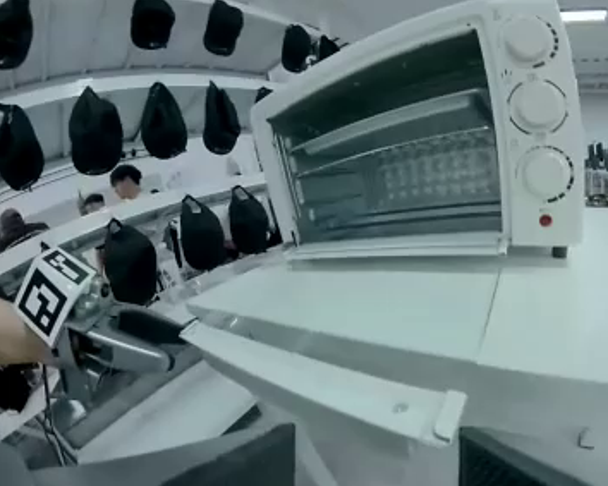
- What's the range from the camera to the handle at pixel (322, 373), in mm? A rough figure will do.
- 154 mm
- Quick one: depth of point (198, 421), in mm? A rough figure will do.
- 964 mm
- Depth check: which is nearer the camera, point (243, 88) or point (409, 291)?
- point (409, 291)
- Which lies at a shorter distance from the camera: point (265, 112) or point (366, 241)?
- point (366, 241)
- Can you tell how far point (382, 402) is from the camera, in mm? A rough figure will do.
- 113 mm
- Could you work out the distance between the handle at pixel (322, 373) and point (366, 241), in mm? A rough figure will do.
- 221 mm
- Depth to point (565, 95), please. (in mm) A rough figure will do.
- 141 mm
